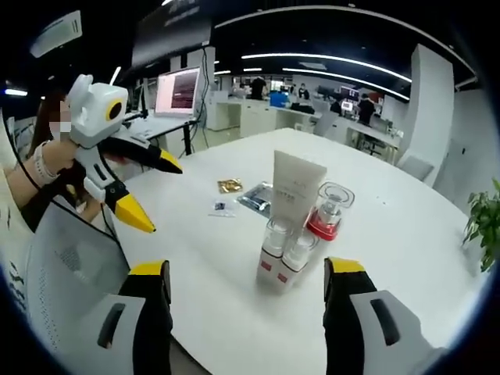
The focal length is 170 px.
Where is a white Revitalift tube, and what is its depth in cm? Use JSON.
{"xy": [298, 176], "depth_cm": 16.9}
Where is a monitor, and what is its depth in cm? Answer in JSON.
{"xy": [176, 90], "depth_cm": 63.2}
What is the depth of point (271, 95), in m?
2.531
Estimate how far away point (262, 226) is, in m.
0.336
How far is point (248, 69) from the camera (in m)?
4.409
